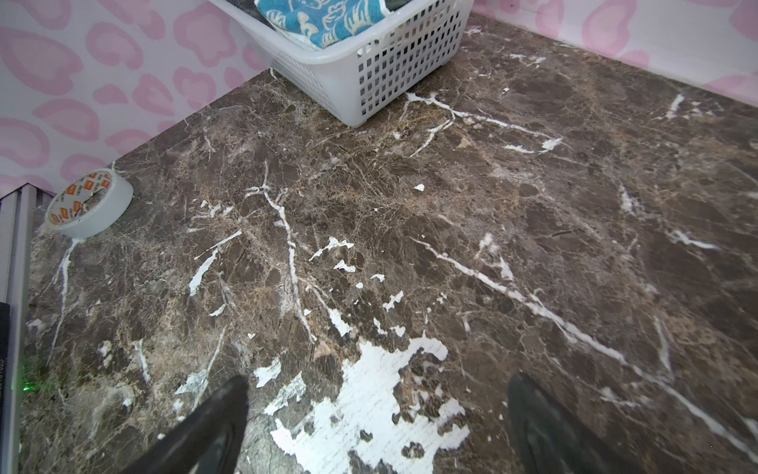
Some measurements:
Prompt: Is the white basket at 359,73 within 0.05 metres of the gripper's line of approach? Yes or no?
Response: no

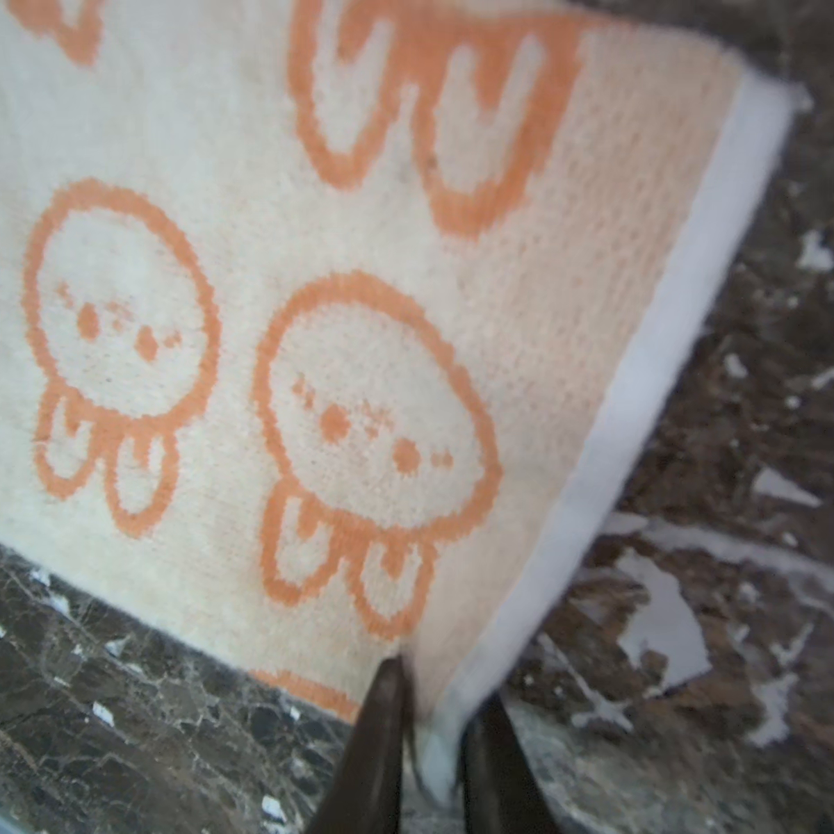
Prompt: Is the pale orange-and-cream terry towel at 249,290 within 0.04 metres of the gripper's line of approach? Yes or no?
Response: no

